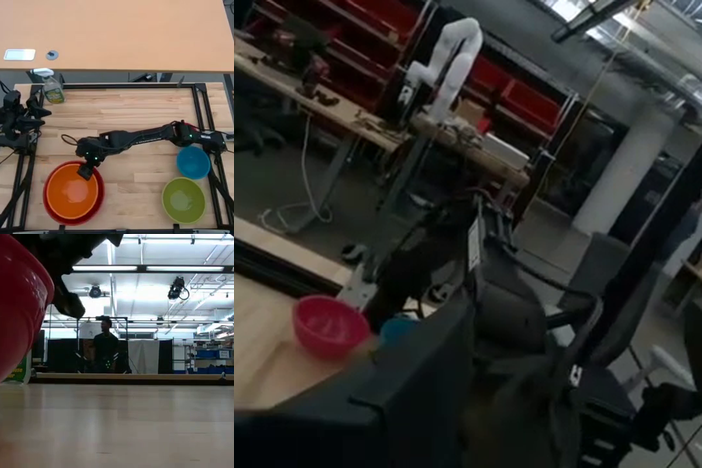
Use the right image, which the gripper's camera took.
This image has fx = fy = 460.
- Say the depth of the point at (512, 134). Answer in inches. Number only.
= 180.6
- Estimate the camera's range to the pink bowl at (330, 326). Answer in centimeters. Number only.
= 76.3
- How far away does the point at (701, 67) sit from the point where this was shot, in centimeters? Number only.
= 417.5
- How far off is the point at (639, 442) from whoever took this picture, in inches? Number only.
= 35.2
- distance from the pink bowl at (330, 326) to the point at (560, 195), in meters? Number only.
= 4.881
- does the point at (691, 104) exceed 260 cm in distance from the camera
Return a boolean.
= true
